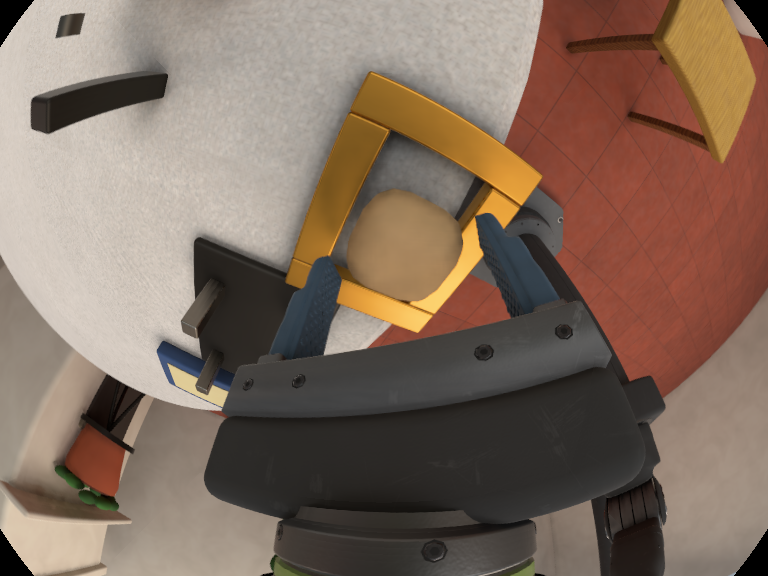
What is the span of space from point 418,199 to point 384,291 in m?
0.05

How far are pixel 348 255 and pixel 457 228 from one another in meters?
0.06

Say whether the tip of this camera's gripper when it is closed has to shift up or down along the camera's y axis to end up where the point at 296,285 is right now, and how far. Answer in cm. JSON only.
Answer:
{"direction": "down", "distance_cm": 2.0}

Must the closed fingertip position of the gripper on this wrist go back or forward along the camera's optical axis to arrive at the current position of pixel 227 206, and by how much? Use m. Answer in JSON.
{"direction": "forward", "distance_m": 0.025}

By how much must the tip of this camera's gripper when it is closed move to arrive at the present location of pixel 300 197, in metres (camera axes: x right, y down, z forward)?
(-0.068, -0.040, 0.021)

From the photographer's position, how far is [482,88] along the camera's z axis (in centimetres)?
12.2

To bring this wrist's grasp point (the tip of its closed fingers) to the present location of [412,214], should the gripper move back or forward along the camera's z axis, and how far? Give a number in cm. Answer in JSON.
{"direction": "back", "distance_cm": 2.7}

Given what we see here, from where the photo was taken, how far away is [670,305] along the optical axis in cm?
120.7

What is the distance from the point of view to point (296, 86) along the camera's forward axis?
0.413 ft

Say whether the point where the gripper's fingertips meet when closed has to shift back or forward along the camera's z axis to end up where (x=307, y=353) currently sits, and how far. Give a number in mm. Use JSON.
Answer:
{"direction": "back", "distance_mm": 42}

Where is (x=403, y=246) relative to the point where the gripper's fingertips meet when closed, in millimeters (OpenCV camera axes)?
(-2, 2, -24)

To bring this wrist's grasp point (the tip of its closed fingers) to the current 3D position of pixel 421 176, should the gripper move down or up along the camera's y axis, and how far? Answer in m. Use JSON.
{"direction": "up", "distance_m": 0.049}

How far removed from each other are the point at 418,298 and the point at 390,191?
6.1cm

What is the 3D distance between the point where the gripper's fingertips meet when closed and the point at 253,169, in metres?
0.12

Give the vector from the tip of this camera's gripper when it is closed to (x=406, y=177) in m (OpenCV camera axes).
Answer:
(0.003, -0.048, 0.010)

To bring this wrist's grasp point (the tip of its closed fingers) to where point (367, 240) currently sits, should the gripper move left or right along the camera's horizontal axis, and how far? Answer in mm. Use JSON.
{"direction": "left", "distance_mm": 19}

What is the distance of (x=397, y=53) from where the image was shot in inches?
4.45

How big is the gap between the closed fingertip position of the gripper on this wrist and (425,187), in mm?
48

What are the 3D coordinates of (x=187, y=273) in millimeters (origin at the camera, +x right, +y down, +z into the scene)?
(-193, -14, 220)

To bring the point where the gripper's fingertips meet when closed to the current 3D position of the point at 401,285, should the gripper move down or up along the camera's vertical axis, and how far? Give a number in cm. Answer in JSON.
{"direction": "down", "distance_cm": 2.1}
